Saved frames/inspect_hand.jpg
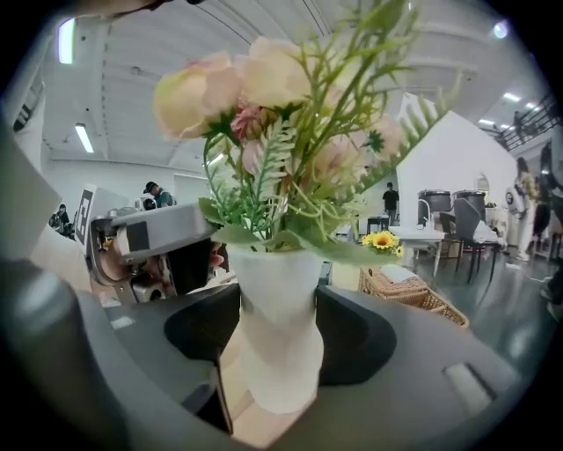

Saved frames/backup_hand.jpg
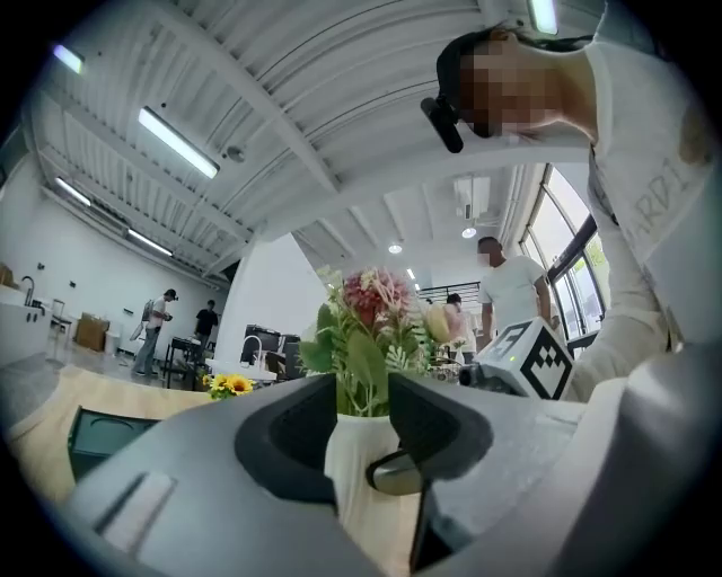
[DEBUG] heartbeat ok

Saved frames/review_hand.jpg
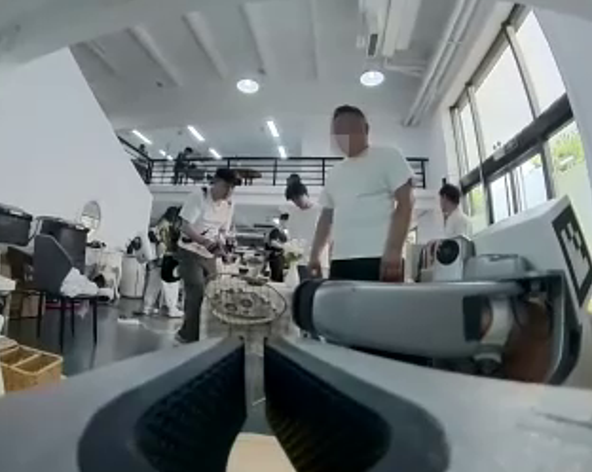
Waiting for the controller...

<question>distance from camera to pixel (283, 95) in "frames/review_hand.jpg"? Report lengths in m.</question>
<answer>6.3</answer>
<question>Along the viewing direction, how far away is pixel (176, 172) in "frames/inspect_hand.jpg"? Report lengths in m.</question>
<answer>3.7</answer>
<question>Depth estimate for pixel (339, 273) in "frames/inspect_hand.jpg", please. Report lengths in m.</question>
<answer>0.5</answer>
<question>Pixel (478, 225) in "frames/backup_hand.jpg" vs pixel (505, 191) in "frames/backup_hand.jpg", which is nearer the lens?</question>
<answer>pixel (505, 191) in "frames/backup_hand.jpg"</answer>
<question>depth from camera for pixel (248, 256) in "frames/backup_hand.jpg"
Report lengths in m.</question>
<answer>2.4</answer>
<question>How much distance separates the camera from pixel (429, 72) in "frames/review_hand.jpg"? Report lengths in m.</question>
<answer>5.1</answer>
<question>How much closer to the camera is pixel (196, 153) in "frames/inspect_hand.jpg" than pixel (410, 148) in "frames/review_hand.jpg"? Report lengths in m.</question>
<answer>3.4</answer>
